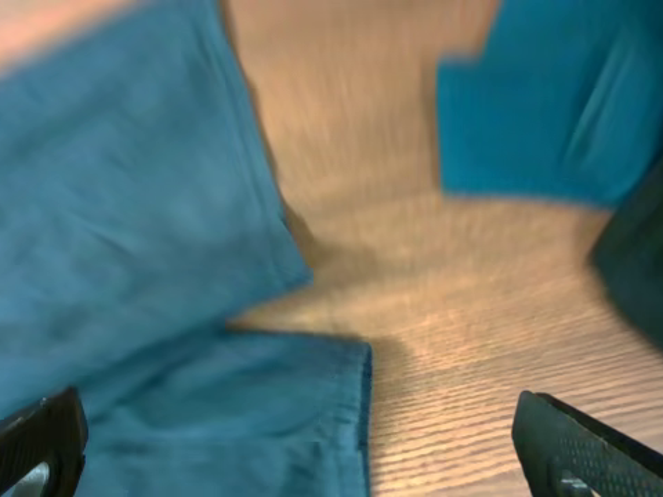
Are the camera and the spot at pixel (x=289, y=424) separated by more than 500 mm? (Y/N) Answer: N
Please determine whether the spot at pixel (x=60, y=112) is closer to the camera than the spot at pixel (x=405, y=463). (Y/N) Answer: N
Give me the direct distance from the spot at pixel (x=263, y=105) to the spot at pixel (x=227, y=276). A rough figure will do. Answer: ~115 mm
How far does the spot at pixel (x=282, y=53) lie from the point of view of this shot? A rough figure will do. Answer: ~280 mm
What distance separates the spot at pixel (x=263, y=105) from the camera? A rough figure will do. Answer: ~274 mm
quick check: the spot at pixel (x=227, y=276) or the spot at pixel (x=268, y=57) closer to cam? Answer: the spot at pixel (x=227, y=276)
